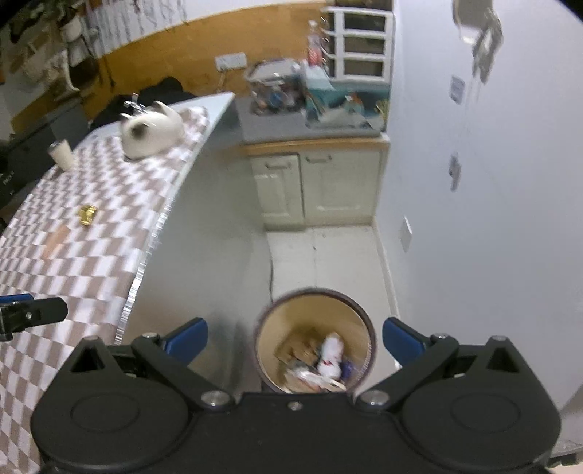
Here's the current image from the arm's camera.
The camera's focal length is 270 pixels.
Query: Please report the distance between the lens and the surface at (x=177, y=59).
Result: 1132 millimeters
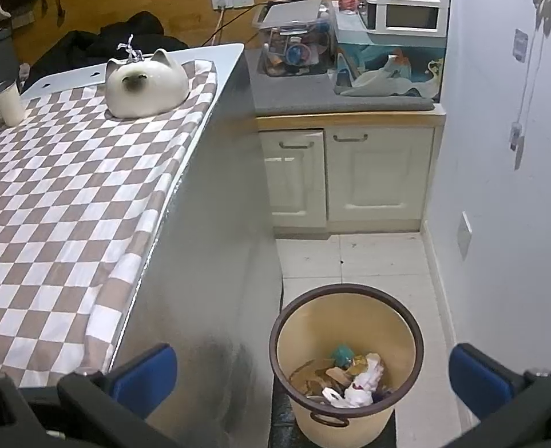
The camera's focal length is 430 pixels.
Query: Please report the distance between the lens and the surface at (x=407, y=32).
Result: 1077 millimeters
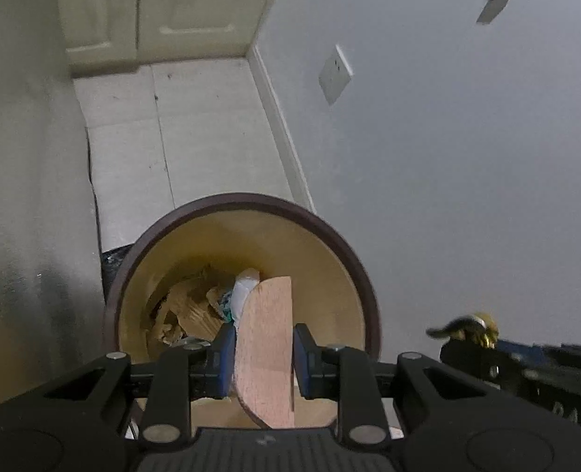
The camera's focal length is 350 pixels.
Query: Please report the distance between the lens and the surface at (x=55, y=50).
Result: 489 millimeters
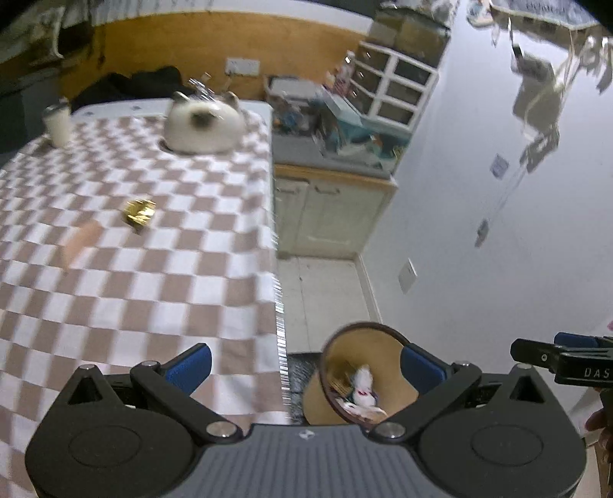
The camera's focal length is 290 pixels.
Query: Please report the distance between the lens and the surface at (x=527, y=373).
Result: 73 millimeters
